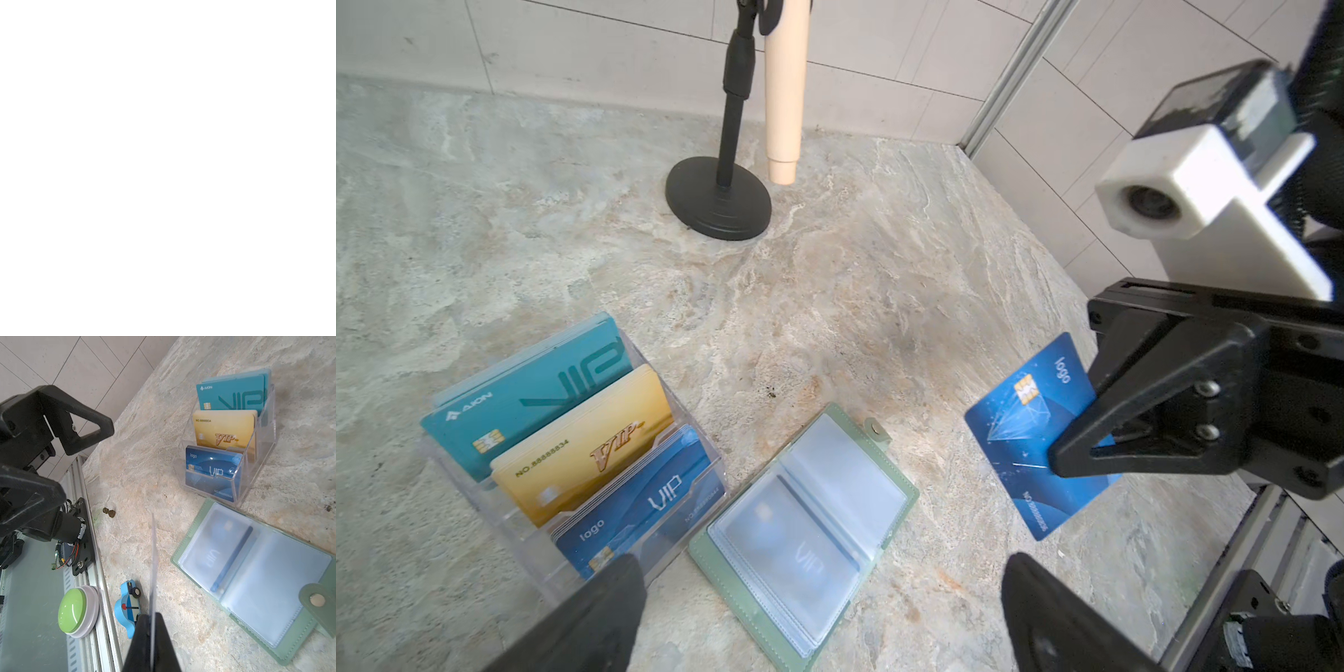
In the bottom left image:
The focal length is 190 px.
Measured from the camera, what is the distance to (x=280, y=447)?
0.850 feet

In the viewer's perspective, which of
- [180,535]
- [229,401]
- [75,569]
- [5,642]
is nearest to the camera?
[229,401]

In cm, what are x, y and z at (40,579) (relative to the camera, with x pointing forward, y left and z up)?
(48.7, 36.4, -20.1)

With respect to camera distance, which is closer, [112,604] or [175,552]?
[175,552]

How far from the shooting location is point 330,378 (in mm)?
259

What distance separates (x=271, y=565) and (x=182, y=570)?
0.106 meters

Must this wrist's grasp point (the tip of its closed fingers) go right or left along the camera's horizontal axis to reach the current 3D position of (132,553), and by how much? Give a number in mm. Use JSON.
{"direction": "left", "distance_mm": 56}

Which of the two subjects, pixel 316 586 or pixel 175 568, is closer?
pixel 316 586

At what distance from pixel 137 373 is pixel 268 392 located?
0.482m

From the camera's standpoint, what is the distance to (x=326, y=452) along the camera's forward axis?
0.754 ft

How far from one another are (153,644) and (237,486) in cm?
20.5

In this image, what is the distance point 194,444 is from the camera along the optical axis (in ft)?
0.965

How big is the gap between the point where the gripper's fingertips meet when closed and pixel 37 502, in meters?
0.105

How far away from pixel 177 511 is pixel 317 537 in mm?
171

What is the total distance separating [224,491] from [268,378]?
11.8cm

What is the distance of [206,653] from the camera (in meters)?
0.213

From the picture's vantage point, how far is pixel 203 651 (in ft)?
0.705

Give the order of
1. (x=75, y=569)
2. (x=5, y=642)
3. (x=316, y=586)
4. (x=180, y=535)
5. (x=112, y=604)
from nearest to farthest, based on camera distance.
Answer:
(x=316, y=586)
(x=180, y=535)
(x=112, y=604)
(x=75, y=569)
(x=5, y=642)

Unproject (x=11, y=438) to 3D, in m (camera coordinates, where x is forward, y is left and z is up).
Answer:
(0.154, 0.138, 0.054)

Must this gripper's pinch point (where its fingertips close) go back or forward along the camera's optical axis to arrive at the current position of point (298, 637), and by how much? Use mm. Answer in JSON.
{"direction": "forward", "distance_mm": 85}

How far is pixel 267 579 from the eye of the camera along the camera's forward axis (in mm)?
204

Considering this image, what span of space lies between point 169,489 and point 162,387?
27.8cm

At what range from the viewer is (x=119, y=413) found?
2.047 ft

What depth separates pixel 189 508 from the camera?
0.302 meters

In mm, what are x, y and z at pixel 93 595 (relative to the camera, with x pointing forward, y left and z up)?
(332, 141, -162)

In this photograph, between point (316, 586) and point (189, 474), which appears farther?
point (189, 474)

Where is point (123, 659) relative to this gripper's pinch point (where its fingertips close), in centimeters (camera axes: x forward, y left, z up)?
(17.6, 5.6, -16.4)
